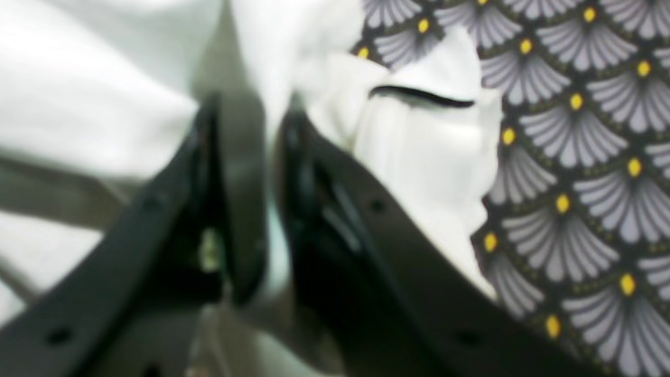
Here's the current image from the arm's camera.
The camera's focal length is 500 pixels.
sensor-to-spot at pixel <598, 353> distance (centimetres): 16
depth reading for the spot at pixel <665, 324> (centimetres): 16
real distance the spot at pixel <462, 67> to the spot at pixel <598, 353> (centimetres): 10
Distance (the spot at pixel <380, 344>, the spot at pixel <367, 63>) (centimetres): 14
